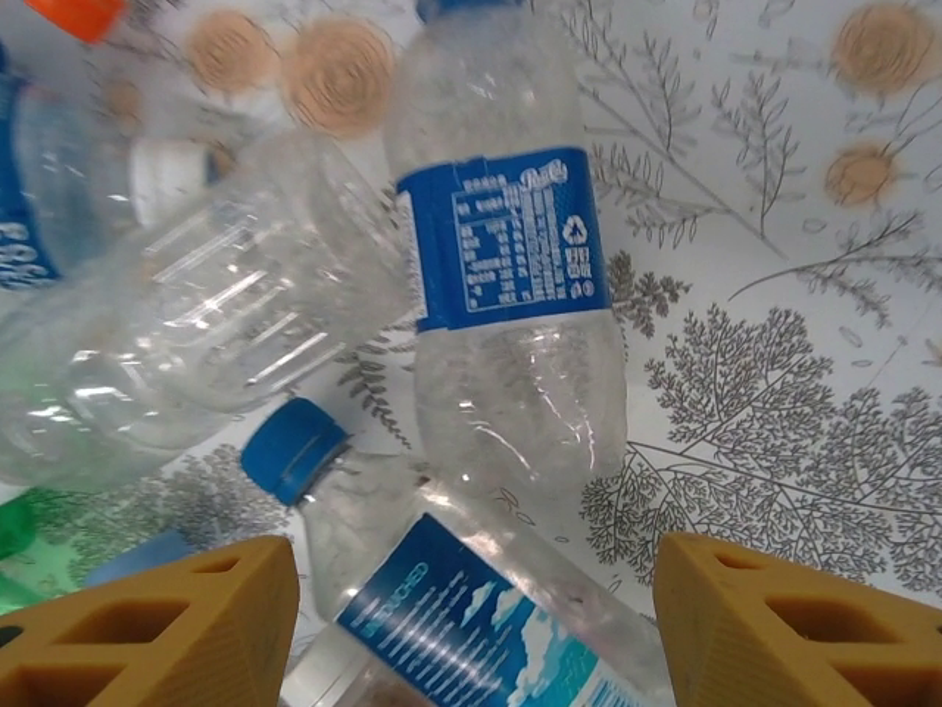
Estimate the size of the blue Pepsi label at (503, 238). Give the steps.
True span ≈ 4.7 cm
Edges: (413, 251), (598, 225)
Apparent span = √((598 − 413)² + (251 − 225)²) = 187 px
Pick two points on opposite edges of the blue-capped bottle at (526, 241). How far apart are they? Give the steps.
True span ≈ 4.7 cm
Edges: (414, 255), (598, 233)
Apparent span = √((598 − 414)² + (255 − 233)²) = 185 px
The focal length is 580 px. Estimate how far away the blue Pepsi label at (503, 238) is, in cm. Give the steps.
Depth = focal length × true span ÷ apparent span = 580 × 4.7 ÷ 187 = 14.6 cm
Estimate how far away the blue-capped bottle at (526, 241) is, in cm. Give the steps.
Depth = focal length × true span ÷ apparent span = 580 × 4.7 ÷ 185 = 14.7 cm
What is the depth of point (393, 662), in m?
0.156
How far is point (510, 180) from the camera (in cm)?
14.2
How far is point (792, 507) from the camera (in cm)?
19.9
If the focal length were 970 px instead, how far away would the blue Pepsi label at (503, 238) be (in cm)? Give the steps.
Depth = focal length × true span ÷ apparent span = 970 × 4.7 ÷ 187 = 24.4 cm
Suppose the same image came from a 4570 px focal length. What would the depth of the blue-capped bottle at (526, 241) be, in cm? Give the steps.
Depth = focal length × true span ÷ apparent span = 4570 × 4.7 ÷ 185 = 116.1 cm
